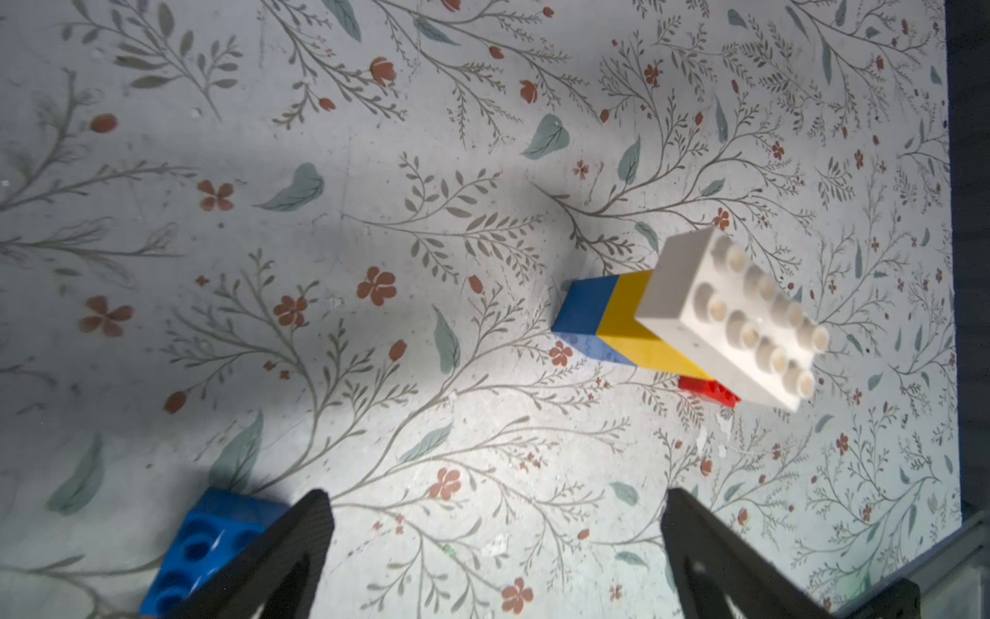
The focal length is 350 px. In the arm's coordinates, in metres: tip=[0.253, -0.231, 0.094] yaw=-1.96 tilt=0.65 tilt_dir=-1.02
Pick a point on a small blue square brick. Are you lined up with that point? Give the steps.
Small blue square brick: at (228, 519)
Going straight down, the gripper lands at: (426, 428)
Gap right in the picture ≈ -0.074 m
Gap up in the picture ≈ -0.017 m
Picture right, in the arm's axes = (cos(yaw), sin(yaw)) = (cos(-1.96), sin(-1.96)) = (-0.379, -0.925)
Picture up, in the arm's axes = (-sin(yaw), cos(yaw)) = (0.925, -0.379)
Move = gap right × picture right + gap up × picture up = -0.074 × (-0.379, -0.925) + (-0.017) × (0.925, -0.379) = (0.012, 0.075) m
Target = tip + move = (0.253, -0.231) + (0.012, 0.075) = (0.265, -0.156) m
Length of the move = √(0.012² + 0.075²) = 0.076 m
Lined up (within 0.02 m)? 0.076 ≥ 0.02, so no
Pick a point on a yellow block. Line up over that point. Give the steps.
Yellow block: at (624, 334)
Going straight down, the gripper lands at: (426, 428)
Gap right in the picture ≈ 0.068 m
Gap up in the picture ≈ 0.043 m
Picture right, in the arm's axes = (cos(yaw), sin(yaw)) = (cos(-1.96), sin(-1.96)) = (-0.379, -0.925)
Picture up, in the arm's axes = (-sin(yaw), cos(yaw)) = (0.925, -0.379)
Move = gap right × picture right + gap up × picture up = 0.068 × (-0.379, -0.925) + 0.043 × (0.925, -0.379) = (0.014, -0.079) m
Target = tip + move = (0.253, -0.231) + (0.014, -0.079) = (0.267, -0.310) m
Length of the move = √(0.014² + (-0.079)²) = 0.080 m
Lined up to begin with (within 0.02 m)? 0.080 ≥ 0.02, so no
